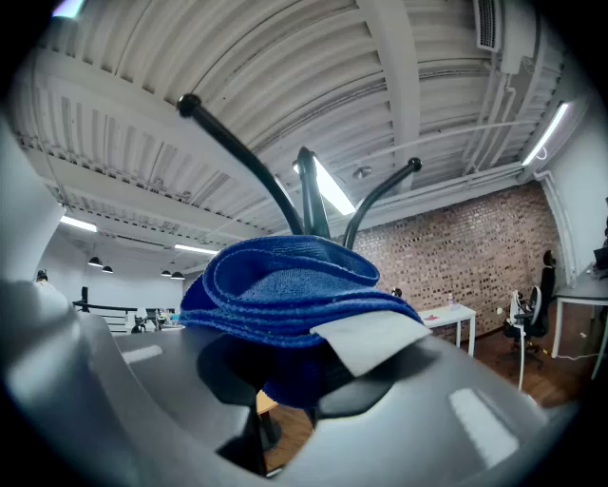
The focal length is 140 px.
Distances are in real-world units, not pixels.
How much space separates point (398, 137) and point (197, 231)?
406.2 cm

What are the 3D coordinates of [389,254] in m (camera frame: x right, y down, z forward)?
(1.322, 0.220, 2.046)

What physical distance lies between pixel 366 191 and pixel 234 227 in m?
2.51

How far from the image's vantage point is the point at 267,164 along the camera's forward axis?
149.5 cm

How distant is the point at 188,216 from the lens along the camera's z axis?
6.285ft

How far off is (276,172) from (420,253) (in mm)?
2309

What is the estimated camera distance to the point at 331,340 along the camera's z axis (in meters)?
0.08

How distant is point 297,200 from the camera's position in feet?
6.73

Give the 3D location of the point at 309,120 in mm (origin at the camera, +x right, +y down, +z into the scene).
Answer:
(44, -1052, 1045)

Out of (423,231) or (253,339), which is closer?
(253,339)

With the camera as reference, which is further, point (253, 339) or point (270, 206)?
point (270, 206)

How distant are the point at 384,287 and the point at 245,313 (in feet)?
7.81

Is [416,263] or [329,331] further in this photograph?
[416,263]

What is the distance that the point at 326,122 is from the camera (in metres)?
1.07

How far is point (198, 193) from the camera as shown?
1.75 metres

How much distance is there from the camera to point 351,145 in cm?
133.3

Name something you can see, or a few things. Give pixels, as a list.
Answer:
- pole (311,195)
- folded cloth (284,291)

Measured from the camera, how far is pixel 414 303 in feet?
5.56
